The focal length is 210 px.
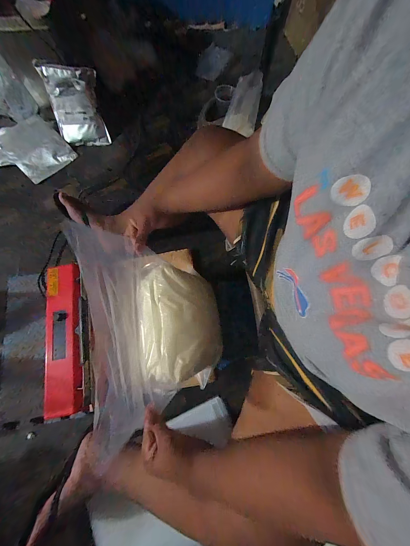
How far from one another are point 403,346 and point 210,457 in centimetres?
34.9

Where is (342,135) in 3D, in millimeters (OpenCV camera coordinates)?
(125, -125, 188)

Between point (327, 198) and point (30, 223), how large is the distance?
38.98 inches

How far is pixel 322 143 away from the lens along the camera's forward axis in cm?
20.9

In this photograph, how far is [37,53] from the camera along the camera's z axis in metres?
0.700

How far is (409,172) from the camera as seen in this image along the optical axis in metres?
0.162

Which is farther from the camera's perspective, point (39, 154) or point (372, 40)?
point (39, 154)

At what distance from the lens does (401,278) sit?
200 millimetres

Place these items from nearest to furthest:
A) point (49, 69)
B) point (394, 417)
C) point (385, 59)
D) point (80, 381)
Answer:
point (385, 59), point (394, 417), point (80, 381), point (49, 69)

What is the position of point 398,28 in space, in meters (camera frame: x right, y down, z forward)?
(0.127, -0.161, 0.137)

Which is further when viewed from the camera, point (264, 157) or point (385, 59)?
point (264, 157)

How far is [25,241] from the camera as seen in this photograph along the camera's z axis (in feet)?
2.549

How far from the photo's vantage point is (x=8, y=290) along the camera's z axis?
27.90 inches

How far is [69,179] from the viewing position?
2.761 feet

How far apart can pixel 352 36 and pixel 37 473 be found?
1043mm

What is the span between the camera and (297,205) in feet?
0.879

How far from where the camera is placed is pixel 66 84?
779 millimetres

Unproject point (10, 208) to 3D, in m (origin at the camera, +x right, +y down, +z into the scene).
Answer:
(-0.738, -0.246, 0.789)

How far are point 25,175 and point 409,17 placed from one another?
1136mm

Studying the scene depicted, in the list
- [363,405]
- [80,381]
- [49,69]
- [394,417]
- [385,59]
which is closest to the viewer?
[385,59]

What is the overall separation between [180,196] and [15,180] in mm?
793

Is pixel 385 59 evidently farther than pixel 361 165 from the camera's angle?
No

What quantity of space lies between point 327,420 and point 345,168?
379 mm
